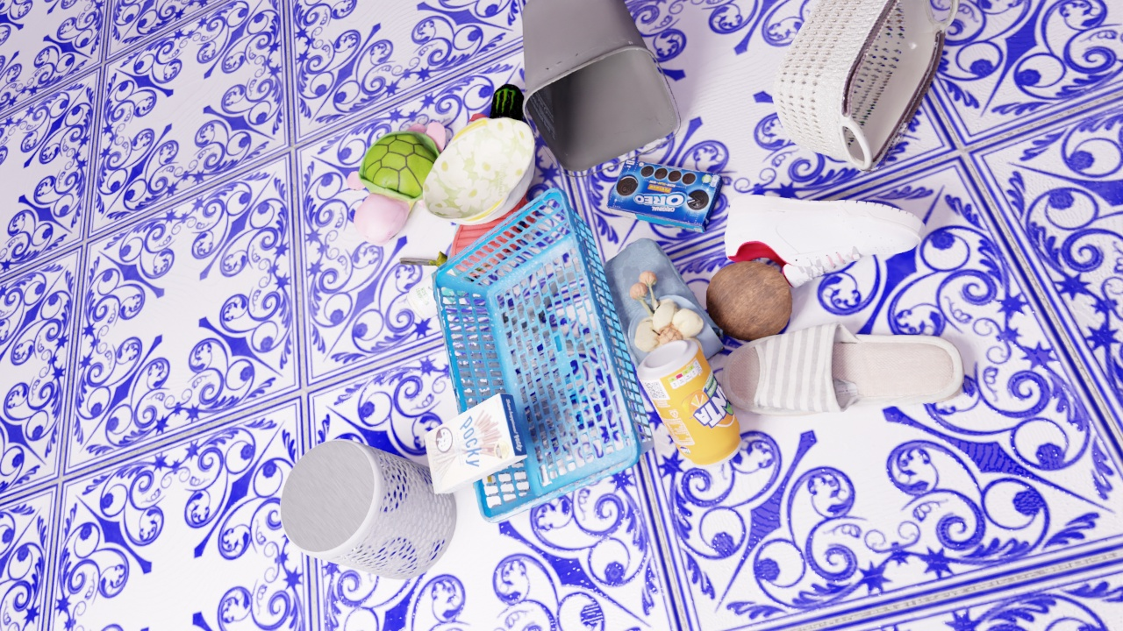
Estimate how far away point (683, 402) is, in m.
0.91
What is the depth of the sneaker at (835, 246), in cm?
100.4
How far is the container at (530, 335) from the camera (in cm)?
102.6
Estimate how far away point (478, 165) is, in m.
1.14
